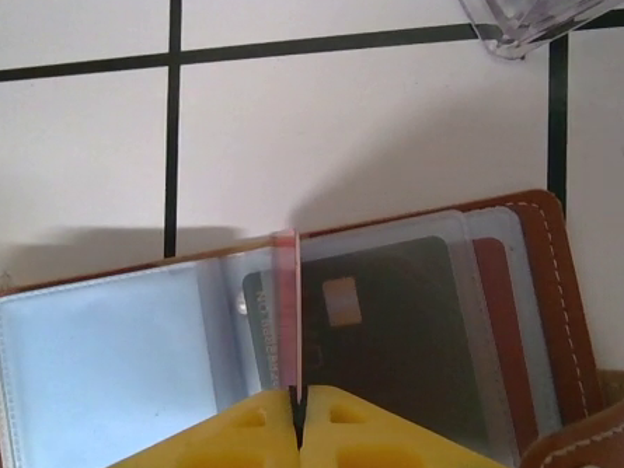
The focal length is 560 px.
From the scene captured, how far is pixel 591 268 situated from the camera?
12.4 cm

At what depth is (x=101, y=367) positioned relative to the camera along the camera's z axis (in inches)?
5.72

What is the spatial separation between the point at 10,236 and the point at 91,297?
51mm

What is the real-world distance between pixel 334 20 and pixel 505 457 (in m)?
0.11

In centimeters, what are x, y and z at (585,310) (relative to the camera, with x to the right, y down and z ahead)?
(6.0, 1.7, 12.5)

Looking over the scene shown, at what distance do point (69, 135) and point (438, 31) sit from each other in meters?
0.11

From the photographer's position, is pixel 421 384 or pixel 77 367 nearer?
pixel 421 384

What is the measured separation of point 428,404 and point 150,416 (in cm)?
7.2

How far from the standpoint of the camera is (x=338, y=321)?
0.13m

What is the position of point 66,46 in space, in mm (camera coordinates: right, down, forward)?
(-77, -58, 167)

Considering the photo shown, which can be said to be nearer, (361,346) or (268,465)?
(268,465)

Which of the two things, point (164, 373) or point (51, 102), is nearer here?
point (164, 373)

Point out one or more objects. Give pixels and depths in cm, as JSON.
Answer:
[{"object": "card holder", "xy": [94, 366], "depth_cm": 14.5}, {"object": "dark card", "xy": [401, 339], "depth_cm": 12.2}]

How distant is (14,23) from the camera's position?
17.4 centimetres

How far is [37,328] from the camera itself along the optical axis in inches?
5.70

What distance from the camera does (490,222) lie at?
12.4cm

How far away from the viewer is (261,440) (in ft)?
0.24

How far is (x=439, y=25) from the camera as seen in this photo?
0.13 m
